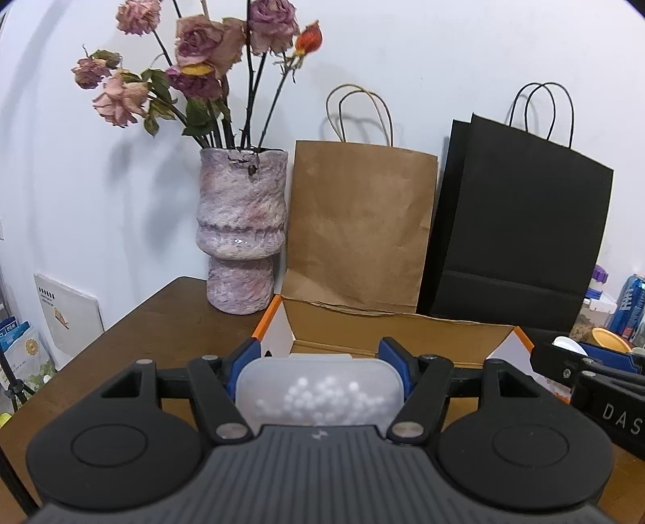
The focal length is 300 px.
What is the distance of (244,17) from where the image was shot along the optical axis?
37.6cm

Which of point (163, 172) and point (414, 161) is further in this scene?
point (163, 172)

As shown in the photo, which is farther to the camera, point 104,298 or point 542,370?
point 104,298

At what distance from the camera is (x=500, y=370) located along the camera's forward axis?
0.09 meters

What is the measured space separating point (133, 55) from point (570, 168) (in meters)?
0.81

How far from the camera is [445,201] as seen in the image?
0.39m

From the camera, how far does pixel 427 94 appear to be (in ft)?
1.27

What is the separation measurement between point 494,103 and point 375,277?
1.131ft

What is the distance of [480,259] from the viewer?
1.154 feet

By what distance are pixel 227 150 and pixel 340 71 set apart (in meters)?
0.23

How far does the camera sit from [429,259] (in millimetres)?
424

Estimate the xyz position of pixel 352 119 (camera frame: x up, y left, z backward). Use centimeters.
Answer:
(23.3, -4.8, -42.5)

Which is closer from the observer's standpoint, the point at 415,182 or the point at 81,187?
the point at 415,182

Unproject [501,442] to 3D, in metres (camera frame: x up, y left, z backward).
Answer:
(-0.037, -0.039, -0.048)

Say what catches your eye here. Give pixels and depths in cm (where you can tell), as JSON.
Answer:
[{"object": "open cardboard box", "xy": [399, 335]}, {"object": "brown paper bag", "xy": [359, 226], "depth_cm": 41.4}, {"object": "translucent plastic box", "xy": [319, 393], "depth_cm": 9.4}]

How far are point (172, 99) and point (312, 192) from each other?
270mm

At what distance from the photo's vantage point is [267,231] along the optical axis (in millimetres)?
410

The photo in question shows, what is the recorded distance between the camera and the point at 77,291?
2.268 feet
